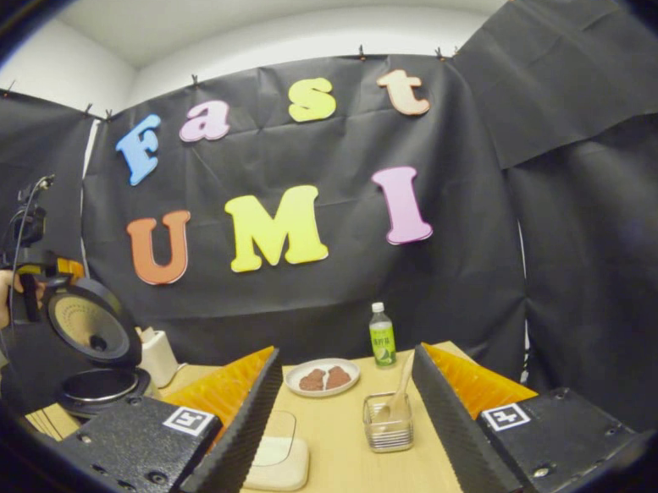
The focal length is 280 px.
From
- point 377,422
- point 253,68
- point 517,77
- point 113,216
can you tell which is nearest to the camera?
point 377,422

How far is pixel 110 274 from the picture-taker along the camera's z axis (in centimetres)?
84.4

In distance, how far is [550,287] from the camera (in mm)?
703

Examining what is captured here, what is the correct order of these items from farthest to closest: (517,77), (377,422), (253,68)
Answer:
(253,68) → (517,77) → (377,422)

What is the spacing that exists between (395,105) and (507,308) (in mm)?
1020

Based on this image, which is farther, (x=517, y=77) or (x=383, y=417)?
(x=517, y=77)

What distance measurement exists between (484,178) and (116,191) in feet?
4.909

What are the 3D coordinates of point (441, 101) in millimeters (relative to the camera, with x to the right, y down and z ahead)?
(458, -680, 894)

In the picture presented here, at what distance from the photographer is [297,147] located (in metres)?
0.977

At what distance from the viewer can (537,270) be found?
2.501ft

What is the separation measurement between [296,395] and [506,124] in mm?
1206

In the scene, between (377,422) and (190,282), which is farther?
(190,282)

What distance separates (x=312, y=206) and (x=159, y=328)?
817 millimetres

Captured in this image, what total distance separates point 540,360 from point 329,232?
3.375ft

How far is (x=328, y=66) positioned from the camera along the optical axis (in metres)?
1.002

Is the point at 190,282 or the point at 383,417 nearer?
the point at 383,417

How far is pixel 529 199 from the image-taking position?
29.54 inches

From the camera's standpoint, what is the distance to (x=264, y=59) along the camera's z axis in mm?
1029

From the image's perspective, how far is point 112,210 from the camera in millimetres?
863

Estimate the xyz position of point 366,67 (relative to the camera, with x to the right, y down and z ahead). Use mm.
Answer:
(165, -941, 986)

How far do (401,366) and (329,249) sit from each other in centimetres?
50.5

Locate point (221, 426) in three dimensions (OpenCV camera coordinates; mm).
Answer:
(-38, 72, 70)

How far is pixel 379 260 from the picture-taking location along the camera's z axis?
91.2 cm
